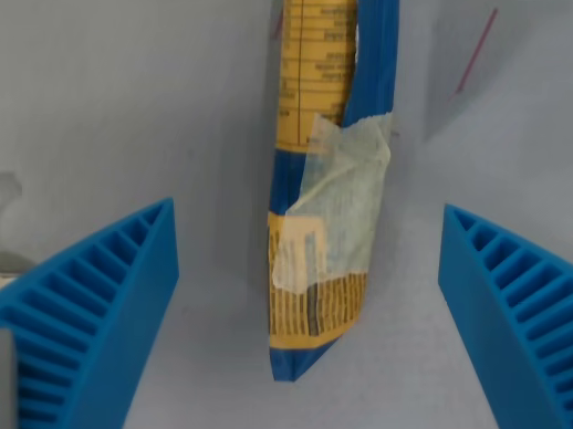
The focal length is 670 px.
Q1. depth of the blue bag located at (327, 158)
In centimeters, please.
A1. 20.7cm or so.

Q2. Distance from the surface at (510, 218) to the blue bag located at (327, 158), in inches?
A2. approx 3.3in

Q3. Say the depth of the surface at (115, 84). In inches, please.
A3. 9.2in or so.

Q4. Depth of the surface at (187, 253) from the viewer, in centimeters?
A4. The camera is 25.7cm from the surface at (187, 253).

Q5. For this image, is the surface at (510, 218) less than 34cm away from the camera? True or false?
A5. true

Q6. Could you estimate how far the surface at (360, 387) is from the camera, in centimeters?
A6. Close to 27.8cm.

